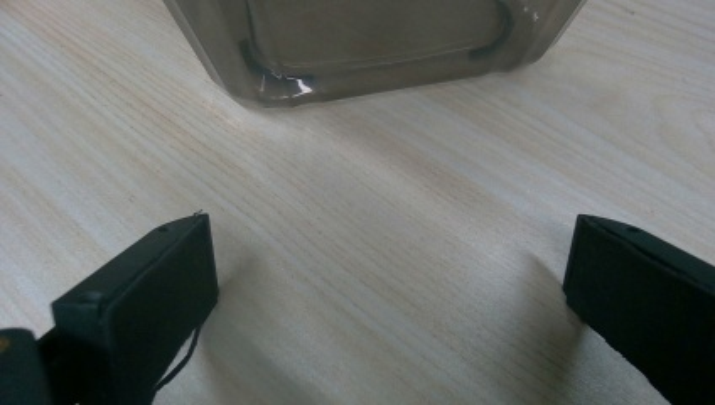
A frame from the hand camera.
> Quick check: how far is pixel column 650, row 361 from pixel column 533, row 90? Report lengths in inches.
3.7 inches
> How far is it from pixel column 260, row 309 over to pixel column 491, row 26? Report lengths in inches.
5.2 inches
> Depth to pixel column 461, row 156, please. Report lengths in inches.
4.6 inches
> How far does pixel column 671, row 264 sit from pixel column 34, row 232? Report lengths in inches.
6.1 inches
